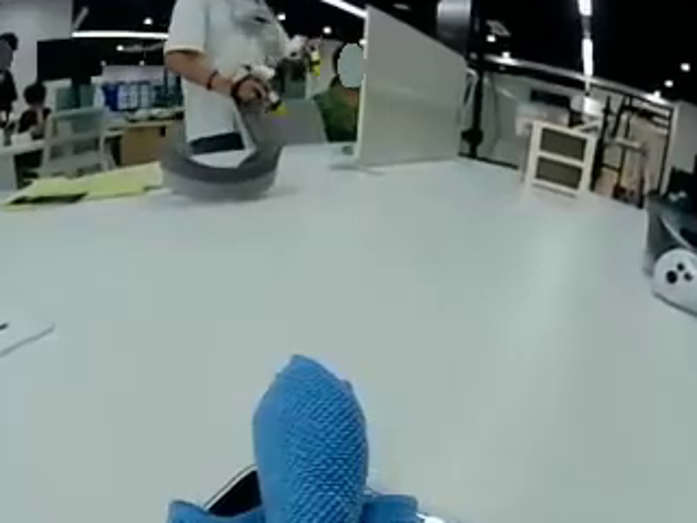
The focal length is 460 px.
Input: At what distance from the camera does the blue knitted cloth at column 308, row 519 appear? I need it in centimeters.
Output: 9 cm
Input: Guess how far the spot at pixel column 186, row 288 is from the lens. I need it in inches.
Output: 12 in
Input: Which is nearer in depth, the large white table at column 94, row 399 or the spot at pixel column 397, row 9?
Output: the large white table at column 94, row 399
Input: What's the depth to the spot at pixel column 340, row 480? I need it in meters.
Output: 0.11 m
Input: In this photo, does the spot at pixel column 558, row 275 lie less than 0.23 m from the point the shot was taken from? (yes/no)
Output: no
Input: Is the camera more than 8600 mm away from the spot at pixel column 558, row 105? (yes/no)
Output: no
